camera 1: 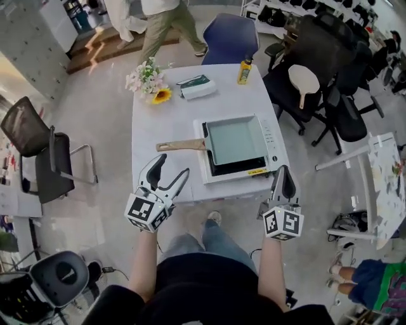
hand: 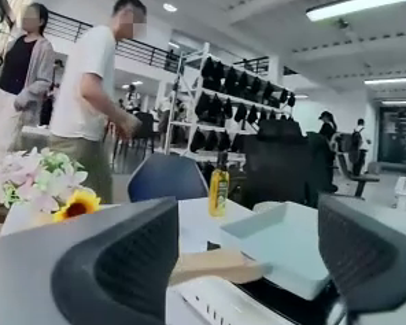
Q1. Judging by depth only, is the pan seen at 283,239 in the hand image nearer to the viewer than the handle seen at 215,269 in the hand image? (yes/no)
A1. No

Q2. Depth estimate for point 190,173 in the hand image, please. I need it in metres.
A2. 1.31 metres

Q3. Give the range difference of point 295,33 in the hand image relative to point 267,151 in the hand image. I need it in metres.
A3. 1.45 metres

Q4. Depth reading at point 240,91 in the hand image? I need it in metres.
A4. 2.64 metres

